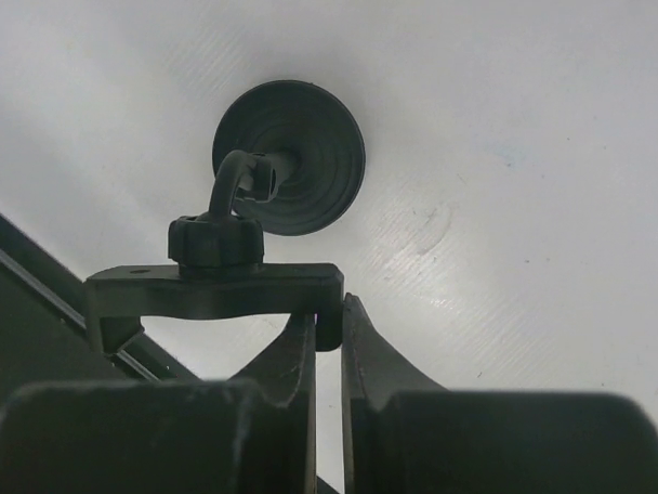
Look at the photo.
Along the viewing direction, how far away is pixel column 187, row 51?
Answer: 30.9 cm
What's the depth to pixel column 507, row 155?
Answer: 31.7 cm
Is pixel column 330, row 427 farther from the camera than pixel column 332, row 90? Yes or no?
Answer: yes
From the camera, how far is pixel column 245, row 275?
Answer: 12.9 cm
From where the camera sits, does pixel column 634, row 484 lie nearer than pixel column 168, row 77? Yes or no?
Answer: yes
